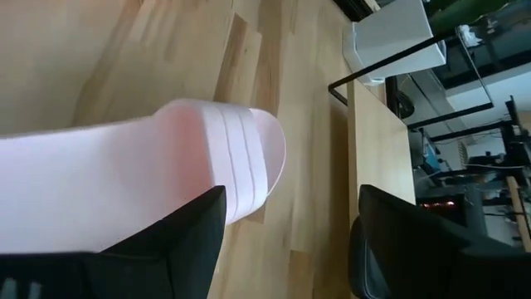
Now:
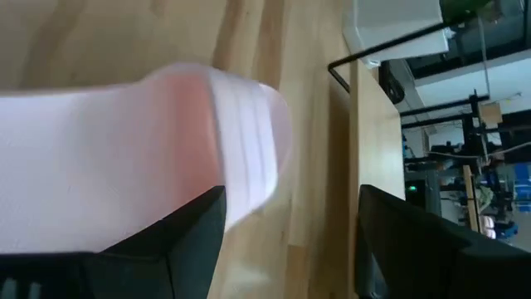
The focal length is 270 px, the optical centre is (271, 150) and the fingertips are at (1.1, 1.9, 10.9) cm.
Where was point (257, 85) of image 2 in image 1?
[247, 111]
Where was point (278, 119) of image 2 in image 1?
[269, 138]
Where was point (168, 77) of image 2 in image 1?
[170, 111]
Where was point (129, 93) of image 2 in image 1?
[143, 125]
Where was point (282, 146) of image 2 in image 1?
[274, 161]
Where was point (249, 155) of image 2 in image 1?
[237, 168]
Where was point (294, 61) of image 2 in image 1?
[292, 86]
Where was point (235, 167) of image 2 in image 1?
[224, 177]
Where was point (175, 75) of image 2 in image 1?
[175, 109]
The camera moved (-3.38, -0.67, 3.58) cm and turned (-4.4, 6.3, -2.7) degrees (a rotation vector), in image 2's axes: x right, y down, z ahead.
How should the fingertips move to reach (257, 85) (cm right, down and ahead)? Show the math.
Match in image 1: (247, 111)
Lens distortion: small
Corrected for the turn = (247, 111) rotated by (4.4, -6.3, 2.7) degrees = (219, 87)
Parallax in x = 219 - 257 = -38 px
Pixels from centre = 219 - 271 = -52 px
Depth = (focal length · move right - pixels from centre · move ahead) / parallax = (270 · (-3.38) - (-52) · 3.58) / (-38) = (-912.6 - (-186.16)) / (-38) = -726.44 / (-38) = 19.1 cm
Right of the camera = (x - centre x) · depth / focal length = (257 - 271) · 19.1 / 270 = -1.0 cm
Down from the camera = (y - centre y) · depth / focal length = (85 - 150) · 19.1 / 270 = -4.6 cm
Offset = (right, down, depth) - fingertips = (-1.0, -4.6, 19.1) - (1.1, 1.9, 10.9) = (-2.1, -6.5, 8.2) cm
Between the fingers? no
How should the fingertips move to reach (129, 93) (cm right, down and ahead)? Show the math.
Match in image 1: (143, 125)
Lens distortion: small
Corrected for the turn = (143, 125) rotated by (4.4, -6.3, 2.7) degrees = (105, 94)
Parallax in x = 105 - 129 = -24 px
Pixels from centre = 105 - 271 = -166 px
Depth = (focal length · move right - pixels from centre · move ahead) / parallax = (270 · (-3.38) - (-166) · 3.58) / (-24) = (-912.6 - (-594.28)) / (-24) = -318.32 / (-24) = 13.3 cm
Right of the camera = (x - centre x) · depth / focal length = (129 - 271) · 13.3 / 270 = -7.0 cm
Down from the camera = (y - centre y) · depth / focal length = (93 - 150) · 13.3 / 270 = -2.8 cm
Offset = (right, down, depth) - fingertips = (-7.0, -2.8, 13.3) - (1.1, 1.9, 10.9) = (-8.1, -4.7, 2.4) cm
Between the fingers? no
